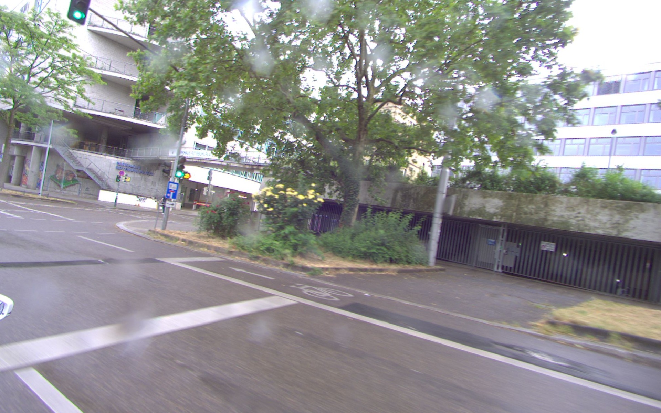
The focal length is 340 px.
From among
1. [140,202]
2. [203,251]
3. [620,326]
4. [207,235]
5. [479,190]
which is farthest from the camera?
[140,202]

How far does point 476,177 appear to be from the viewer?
1890 cm

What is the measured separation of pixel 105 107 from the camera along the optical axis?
1485 inches

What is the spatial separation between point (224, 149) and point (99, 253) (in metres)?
10.8

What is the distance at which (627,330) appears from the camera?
598cm

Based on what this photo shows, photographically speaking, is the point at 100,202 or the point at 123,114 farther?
the point at 123,114

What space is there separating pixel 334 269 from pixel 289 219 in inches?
88.5

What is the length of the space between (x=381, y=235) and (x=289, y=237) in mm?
3383

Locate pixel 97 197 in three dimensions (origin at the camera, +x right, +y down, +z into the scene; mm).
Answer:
(-25389, -1912, 36863)

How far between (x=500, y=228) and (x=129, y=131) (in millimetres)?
43598

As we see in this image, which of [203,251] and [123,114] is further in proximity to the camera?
[123,114]

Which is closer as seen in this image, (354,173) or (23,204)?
(354,173)

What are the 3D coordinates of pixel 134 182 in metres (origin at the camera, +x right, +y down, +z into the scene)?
(-21.85, -3.51, 37.63)

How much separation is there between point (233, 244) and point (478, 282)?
8925mm

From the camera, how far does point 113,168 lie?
37.0 metres

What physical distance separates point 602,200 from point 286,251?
14326 millimetres

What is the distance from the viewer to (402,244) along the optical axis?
42.8 feet

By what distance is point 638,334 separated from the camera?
5858mm

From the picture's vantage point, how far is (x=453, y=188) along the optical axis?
19.3 meters

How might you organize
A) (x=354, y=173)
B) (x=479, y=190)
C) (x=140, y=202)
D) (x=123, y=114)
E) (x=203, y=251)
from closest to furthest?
1. (x=203, y=251)
2. (x=354, y=173)
3. (x=479, y=190)
4. (x=140, y=202)
5. (x=123, y=114)

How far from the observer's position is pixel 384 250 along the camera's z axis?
1216 centimetres

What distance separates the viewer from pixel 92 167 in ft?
121

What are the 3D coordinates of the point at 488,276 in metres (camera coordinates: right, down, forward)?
(6.89, 2.59, 14.97)
